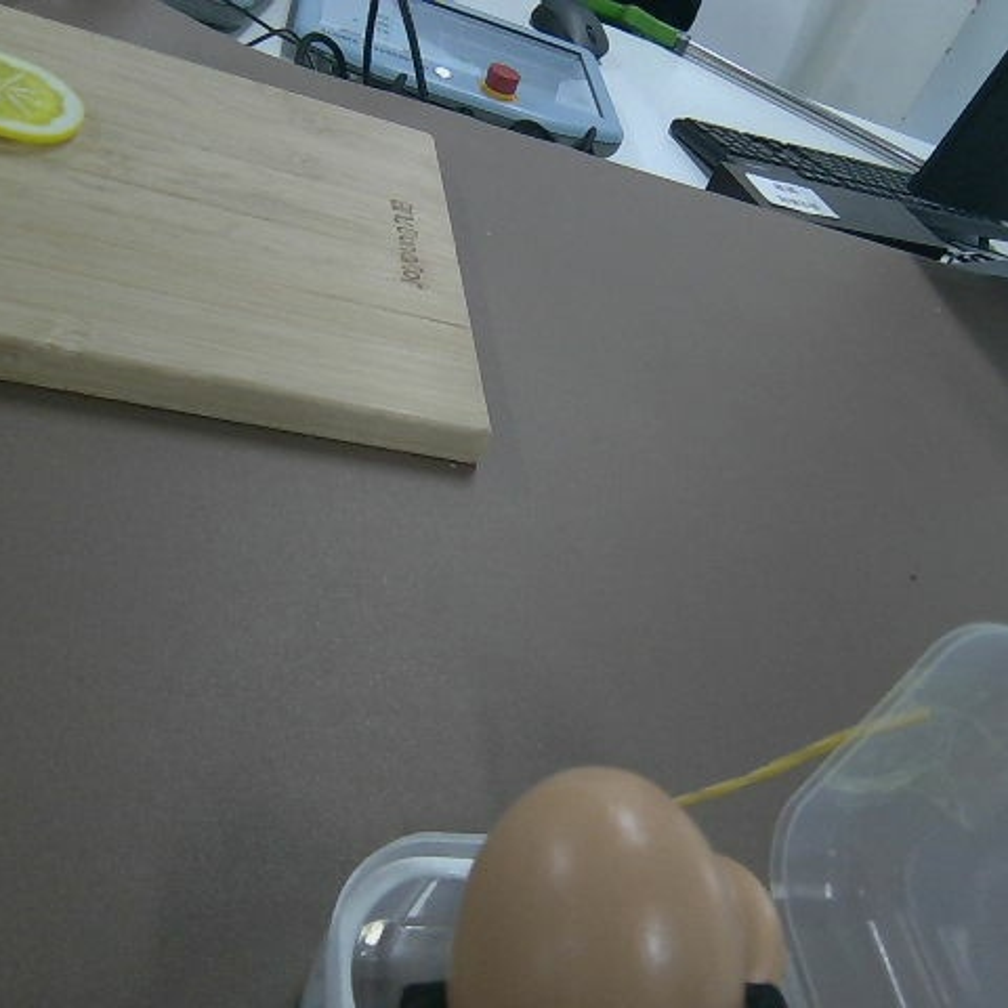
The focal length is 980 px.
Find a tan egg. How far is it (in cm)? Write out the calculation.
Position in the image: (597, 904)
Opposite edges: (467, 888), (725, 888)
Size in the image = 725 - 467 = 258 px
Real size ≈ 3.8 cm
Distance = focal length × real size / size in the image = 980 × 3.8 / 258 = 14.4 cm
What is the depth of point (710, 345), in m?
0.50
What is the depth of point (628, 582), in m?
0.35
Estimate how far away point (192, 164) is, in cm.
40.4
